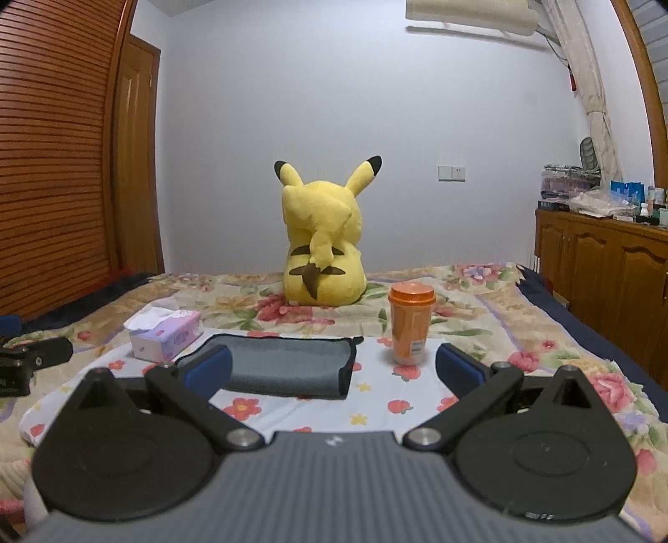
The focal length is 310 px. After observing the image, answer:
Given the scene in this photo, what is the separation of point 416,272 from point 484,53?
1.639 m

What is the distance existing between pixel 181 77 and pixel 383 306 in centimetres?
215.1

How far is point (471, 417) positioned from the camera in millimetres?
62

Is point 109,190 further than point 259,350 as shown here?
Yes

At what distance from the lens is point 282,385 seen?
44.3cm

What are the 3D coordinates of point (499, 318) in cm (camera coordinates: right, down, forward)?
(42.4, 11.5, 71.7)

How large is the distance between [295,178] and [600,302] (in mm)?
1438

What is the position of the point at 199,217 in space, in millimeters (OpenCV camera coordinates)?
(-941, -388, 1950)

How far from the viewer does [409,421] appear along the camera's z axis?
1.229 feet

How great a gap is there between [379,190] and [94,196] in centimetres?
149.6

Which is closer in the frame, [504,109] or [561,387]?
[561,387]

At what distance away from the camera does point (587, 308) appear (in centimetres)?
115.2

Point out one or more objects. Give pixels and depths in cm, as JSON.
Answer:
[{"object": "towel", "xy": [288, 370], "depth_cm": 48.5}]

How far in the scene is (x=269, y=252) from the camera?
195.7 centimetres

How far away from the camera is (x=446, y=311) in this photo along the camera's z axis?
792mm

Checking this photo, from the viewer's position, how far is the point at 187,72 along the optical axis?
1690 millimetres

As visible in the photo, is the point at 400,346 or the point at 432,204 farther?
the point at 432,204

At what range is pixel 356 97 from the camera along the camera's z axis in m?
1.659
